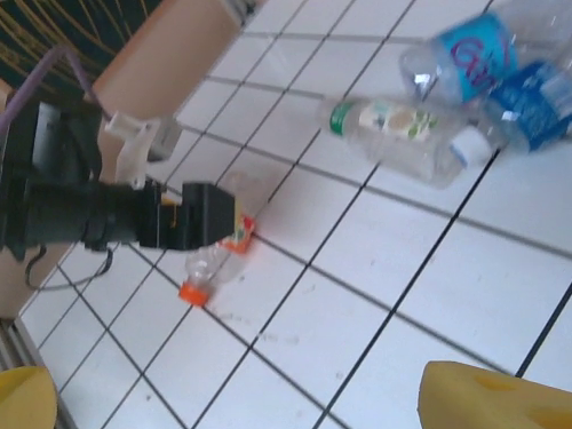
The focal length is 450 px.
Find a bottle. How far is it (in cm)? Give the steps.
Pixel: (400, 136)
Endpoints: (382, 163), (403, 103)
Span in pixels = sqrt((403 - 382)**2 + (163 - 103)**2) = 64 px
Physical span ~ 6.1 cm
Distance = focal length * physical span / span in pixels = 450 * 6.1 / 64 = 42.9 cm
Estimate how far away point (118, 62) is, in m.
0.764
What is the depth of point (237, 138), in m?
0.632
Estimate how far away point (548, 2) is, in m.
0.452
